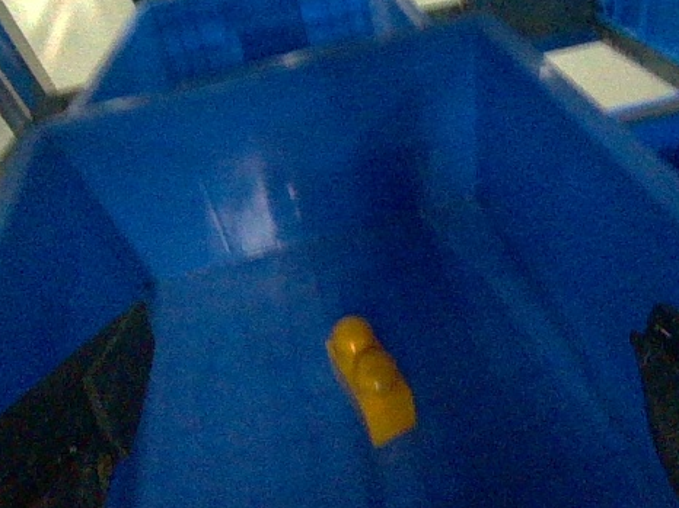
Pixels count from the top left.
Operator: If I poke the ribbed blue crate seen at x=191, y=35 on its left side, will it slide toward the centre of the photo?
Robot: yes
Operator: Because of the ribbed blue crate seen at x=191, y=35, which side of the frame is the safe lane, right or left?
Robot: right
Operator: Does hugging the right side of the frame give less or more clearance from the large blue bin seen at x=461, y=204 than hugging the left side?
Robot: less
